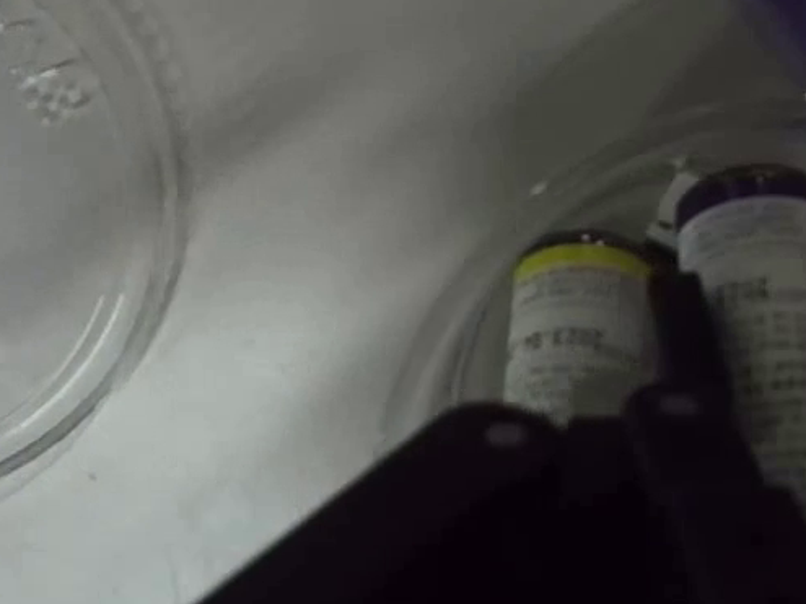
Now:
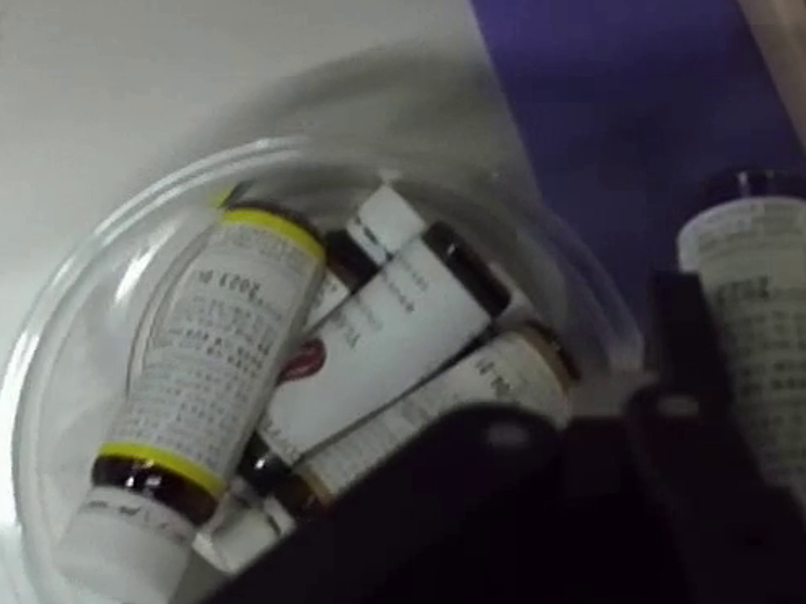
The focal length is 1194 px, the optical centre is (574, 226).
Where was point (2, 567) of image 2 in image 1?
out of view
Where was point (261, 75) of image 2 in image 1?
[495, 89]
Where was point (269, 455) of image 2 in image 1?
hidden
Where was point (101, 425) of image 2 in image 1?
hidden
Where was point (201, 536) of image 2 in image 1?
out of view
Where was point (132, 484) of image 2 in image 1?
out of view
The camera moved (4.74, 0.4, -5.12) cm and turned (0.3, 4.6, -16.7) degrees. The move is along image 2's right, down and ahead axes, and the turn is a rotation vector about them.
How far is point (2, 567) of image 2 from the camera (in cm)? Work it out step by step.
Match in image 1: out of view, so can't triangulate
Depth ≈ 27.5 cm
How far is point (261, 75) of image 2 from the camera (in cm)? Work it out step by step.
Match in image 1: (495, 89)
Lens distortion: small
With the camera's turn undone = (495, 89) rotated by (-0.3, -4.6, 16.7) degrees = (442, 63)
Parallax in x = 442 - 261 = 181 px
Pixels from centre = 442 - 574 = -132 px
Depth = (focal length × move right - pixels from centre × move ahead) / parallax = (1194 × 4.74 - (-132) × (-5.12)) / 181 = (5659.56 - 675.84) / 181 = 4983.72 / 181 = 27.5 cm
